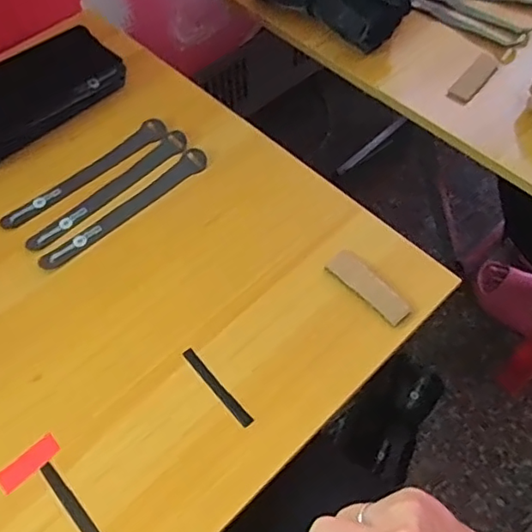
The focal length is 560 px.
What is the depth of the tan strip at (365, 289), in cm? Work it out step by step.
Edges: (334, 256), (406, 317)
Actual size ~ 8.6 cm
Apparent size = sqrt((406 - 334)**2 + (317 - 256)**2) = 94 px
Distance = focal length * actual size / apparent size = 560 * 8.6 / 94 = 51.2 cm
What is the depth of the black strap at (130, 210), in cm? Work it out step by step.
Edges: (45, 270), (205, 152)
Actual size ~ 19.7 cm
Apparent size = sqrt((205 - 45)**2 + (270 - 152)**2) = 199 px
Distance = focal length * actual size / apparent size = 560 * 19.7 / 199 = 55.4 cm
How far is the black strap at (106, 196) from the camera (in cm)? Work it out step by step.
Edges: (31, 250), (184, 135)
Actual size ~ 19.6 cm
Apparent size = sqrt((184 - 31)**2 + (250 - 135)**2) = 191 px
Distance = focal length * actual size / apparent size = 560 * 19.6 / 191 = 57.5 cm
